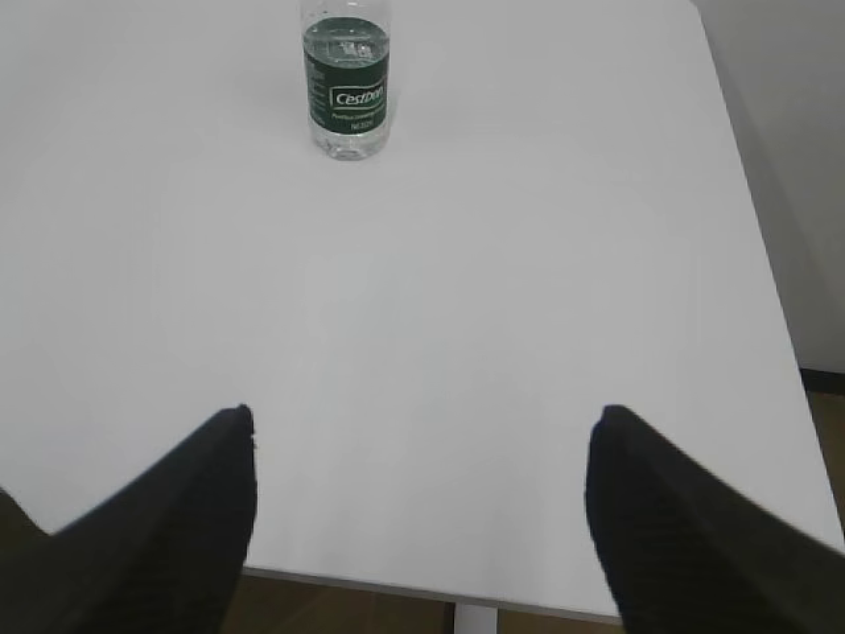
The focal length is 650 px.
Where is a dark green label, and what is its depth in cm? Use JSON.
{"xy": [347, 98], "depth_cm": 44.2}
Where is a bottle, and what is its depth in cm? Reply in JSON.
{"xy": [345, 32], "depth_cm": 41.1}
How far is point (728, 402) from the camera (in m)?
0.387
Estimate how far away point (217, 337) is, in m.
0.388
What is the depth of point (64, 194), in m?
0.447
